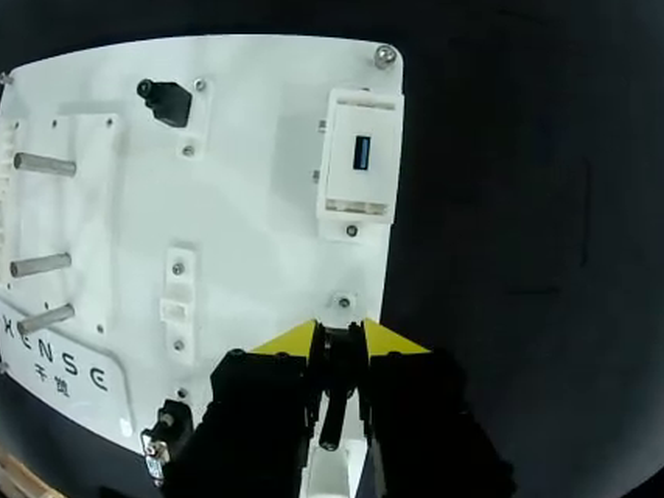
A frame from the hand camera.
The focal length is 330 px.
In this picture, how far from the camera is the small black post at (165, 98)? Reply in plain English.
10.0cm or so.
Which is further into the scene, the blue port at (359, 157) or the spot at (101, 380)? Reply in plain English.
The spot at (101, 380), it's more distant.
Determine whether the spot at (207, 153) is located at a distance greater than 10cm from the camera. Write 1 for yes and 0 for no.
1
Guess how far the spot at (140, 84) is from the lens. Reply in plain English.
Looks like 9.0cm.
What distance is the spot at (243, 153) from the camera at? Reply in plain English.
Close to 13.2cm.
